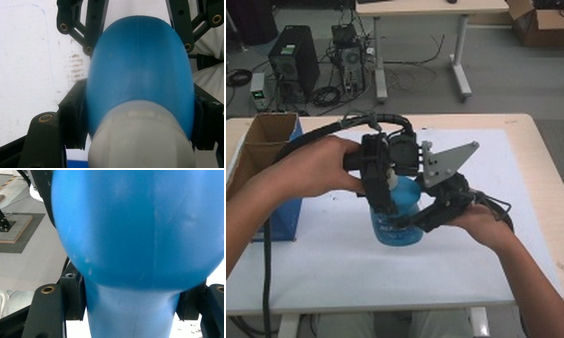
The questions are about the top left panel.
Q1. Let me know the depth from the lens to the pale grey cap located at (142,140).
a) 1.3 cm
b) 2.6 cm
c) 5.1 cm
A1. c

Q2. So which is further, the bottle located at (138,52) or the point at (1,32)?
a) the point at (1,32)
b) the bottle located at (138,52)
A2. a

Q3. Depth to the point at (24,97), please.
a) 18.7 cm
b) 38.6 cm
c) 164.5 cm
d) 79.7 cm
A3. b

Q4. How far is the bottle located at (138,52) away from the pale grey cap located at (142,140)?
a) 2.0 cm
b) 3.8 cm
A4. b

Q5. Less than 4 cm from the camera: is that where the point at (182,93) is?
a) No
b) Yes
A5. a

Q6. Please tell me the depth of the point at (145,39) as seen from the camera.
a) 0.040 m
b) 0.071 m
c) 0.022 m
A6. b

